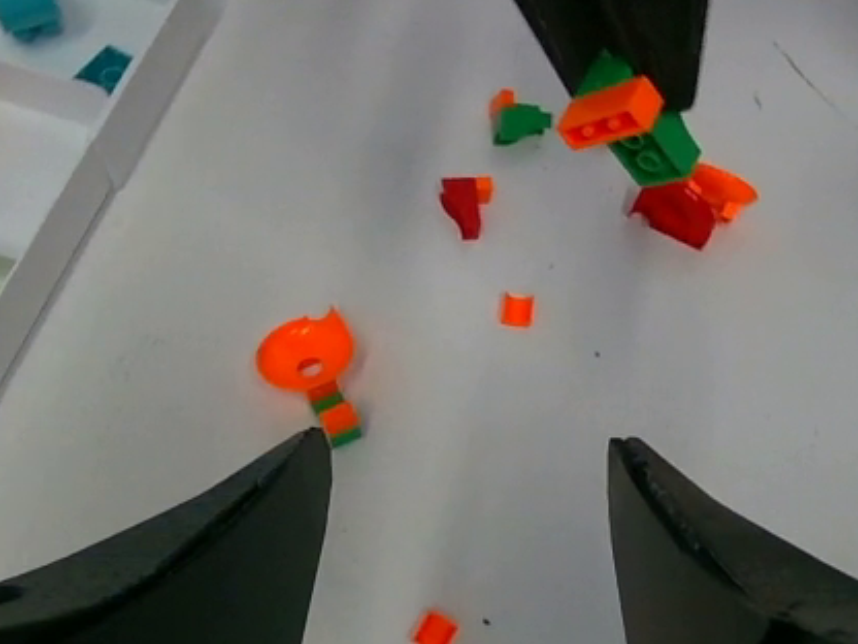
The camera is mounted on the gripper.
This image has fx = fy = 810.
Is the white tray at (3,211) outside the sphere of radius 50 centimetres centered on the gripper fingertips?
no
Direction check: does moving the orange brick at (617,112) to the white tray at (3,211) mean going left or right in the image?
left
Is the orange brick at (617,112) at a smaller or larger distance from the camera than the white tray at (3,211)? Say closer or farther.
closer
